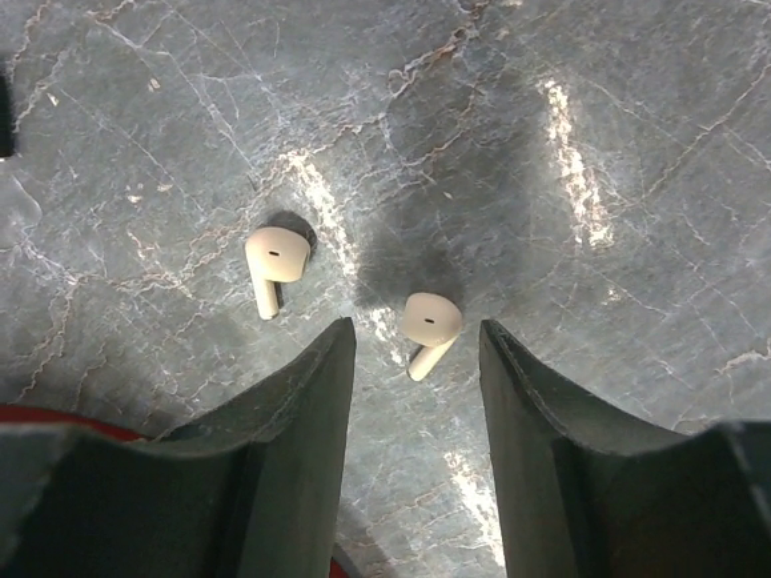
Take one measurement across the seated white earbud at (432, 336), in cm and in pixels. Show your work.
True size ≈ 1.5 cm
Endpoints: (406, 336), (457, 336)
Apparent size = 457 - 406 = 51 px
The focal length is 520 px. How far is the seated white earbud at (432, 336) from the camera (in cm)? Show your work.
Distance from the camera = focal length × true size / apparent size = 520 × 1.5 / 51 = 15.3 cm
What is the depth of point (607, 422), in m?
0.076
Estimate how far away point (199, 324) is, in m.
0.169
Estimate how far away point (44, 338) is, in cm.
17.6
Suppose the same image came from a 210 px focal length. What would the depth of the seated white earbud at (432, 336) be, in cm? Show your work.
Distance from the camera = focal length × true size / apparent size = 210 × 1.5 / 51 = 6.2 cm
